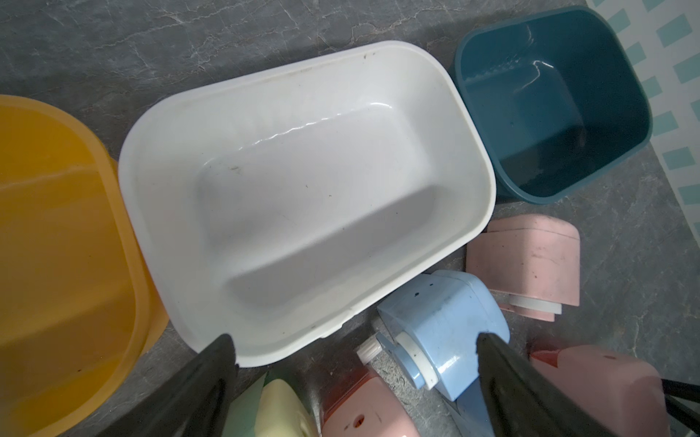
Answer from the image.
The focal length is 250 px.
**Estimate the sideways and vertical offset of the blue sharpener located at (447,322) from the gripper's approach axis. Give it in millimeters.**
right: 61 millimeters and down: 43 millimeters

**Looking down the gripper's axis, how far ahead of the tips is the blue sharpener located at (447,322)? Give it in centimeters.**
4.8 centimeters

